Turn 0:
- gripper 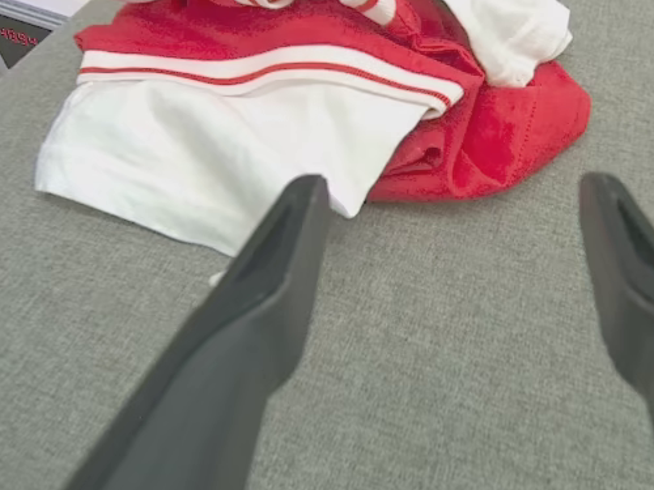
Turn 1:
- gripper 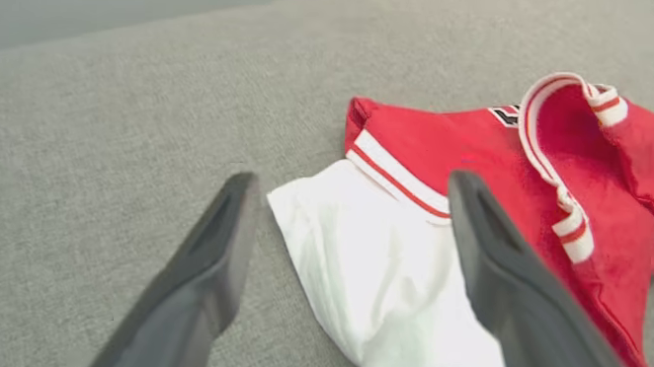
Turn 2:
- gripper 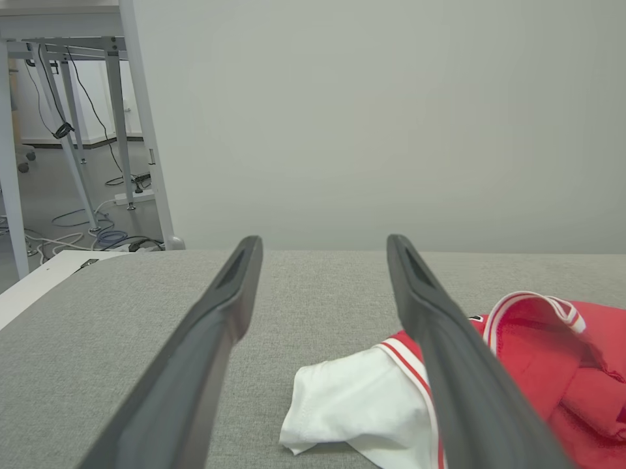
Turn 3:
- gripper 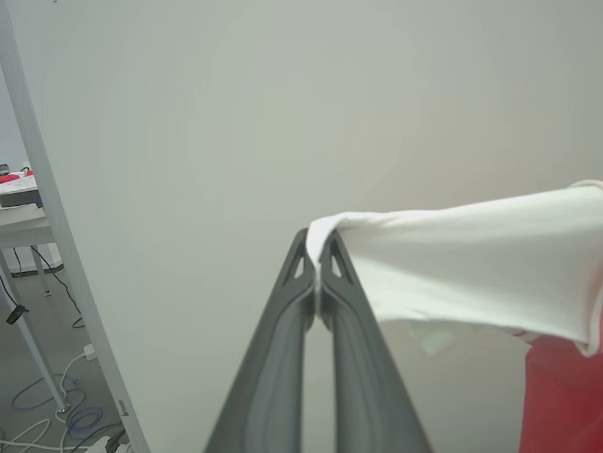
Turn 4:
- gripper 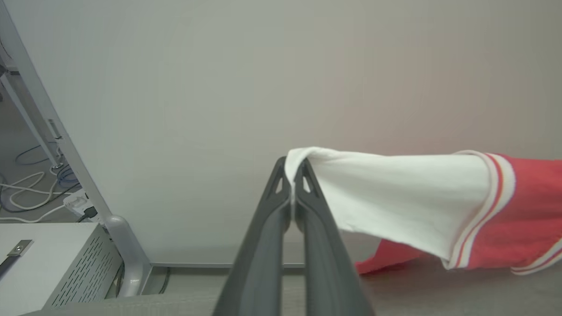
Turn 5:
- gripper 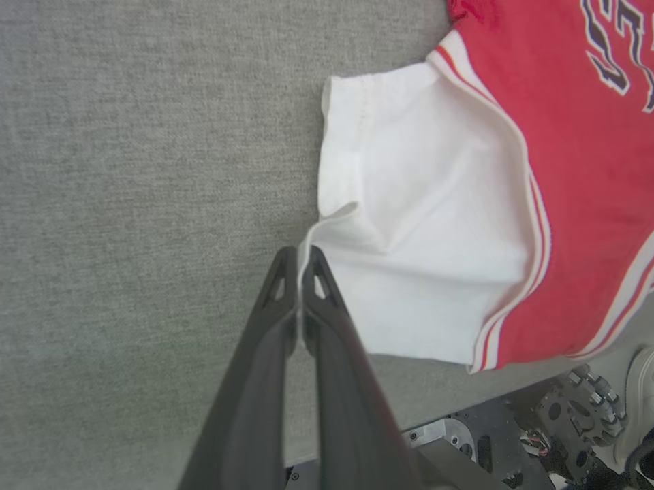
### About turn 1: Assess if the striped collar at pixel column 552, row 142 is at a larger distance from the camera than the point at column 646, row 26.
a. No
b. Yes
a

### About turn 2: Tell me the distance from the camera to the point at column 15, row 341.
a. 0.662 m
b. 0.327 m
b

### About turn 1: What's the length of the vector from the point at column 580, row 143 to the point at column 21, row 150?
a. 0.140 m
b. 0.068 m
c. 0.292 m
c

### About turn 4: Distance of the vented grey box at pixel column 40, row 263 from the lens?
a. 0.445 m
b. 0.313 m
a

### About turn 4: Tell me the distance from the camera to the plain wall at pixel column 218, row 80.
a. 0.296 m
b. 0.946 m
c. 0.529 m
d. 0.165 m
a

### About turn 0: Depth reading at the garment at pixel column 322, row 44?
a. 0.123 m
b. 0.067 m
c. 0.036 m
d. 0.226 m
d

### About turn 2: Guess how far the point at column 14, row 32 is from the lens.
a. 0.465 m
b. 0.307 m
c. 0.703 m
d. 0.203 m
c

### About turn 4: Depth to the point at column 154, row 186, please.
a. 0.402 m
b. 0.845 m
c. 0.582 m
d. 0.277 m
a

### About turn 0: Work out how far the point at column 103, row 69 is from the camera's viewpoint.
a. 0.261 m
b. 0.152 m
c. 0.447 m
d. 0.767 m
a

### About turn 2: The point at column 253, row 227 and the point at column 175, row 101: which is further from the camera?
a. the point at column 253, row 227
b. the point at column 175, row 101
a

